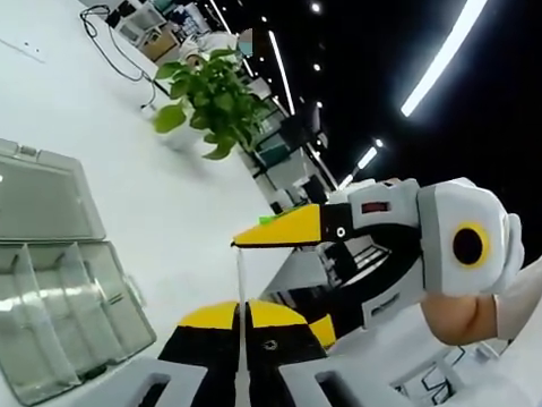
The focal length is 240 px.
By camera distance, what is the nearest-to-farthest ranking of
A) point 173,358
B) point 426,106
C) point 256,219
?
point 173,358, point 256,219, point 426,106

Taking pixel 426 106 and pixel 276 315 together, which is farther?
pixel 426 106

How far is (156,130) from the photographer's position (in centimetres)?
54.0

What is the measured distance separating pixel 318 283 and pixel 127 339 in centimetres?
100.1

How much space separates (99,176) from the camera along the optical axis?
28.6 cm

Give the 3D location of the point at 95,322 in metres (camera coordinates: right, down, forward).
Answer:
(-0.169, 0.123, 0.167)

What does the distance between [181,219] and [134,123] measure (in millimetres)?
265

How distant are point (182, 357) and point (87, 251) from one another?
0.196 metres

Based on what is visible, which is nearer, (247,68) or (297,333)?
(297,333)

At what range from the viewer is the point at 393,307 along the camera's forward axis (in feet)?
0.441

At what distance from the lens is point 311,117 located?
6.471ft

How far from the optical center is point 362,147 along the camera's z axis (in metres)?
4.705

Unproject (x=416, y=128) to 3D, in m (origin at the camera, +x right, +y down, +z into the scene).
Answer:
(2.244, -1.083, 2.990)

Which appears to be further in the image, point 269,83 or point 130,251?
point 269,83

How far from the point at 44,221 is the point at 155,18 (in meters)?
2.957

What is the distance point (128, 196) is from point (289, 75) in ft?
18.162

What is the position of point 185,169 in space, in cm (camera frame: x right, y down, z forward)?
(-24.1, -9.6, 63.5)

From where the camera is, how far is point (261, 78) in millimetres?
5256

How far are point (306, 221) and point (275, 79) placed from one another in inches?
237.66

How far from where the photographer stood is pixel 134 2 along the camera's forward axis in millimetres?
1632

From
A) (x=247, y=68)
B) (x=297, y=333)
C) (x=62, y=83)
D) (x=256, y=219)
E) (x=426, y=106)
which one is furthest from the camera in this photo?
(x=247, y=68)

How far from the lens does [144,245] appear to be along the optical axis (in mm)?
315

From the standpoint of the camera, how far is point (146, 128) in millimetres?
528
